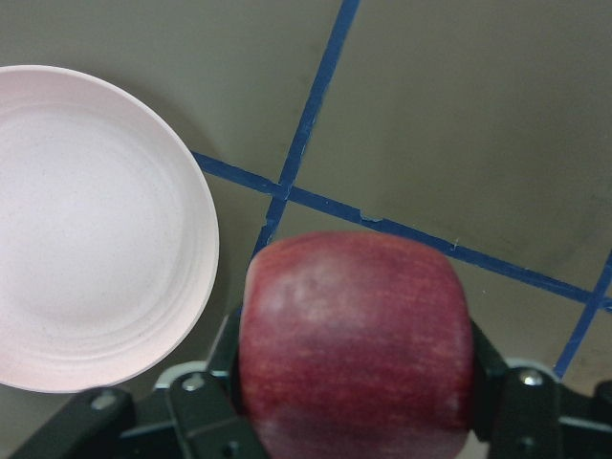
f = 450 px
The depth of point (150, 345) is 28.9 cm.
Measured from the camera, the farther of point (199, 307) and point (544, 285) is point (544, 285).
The range from the camera to point (80, 379) is 28.7 cm.
As far as I can tell, point (447, 226) is 31.0 cm from the camera.
From the lens, point (91, 180) is about 28.1 cm away.
As far as I can tell, point (212, 294) is 30.7 cm from the camera.
The Euclidean distance from point (199, 307) to point (150, 345) measures 4.4 cm.
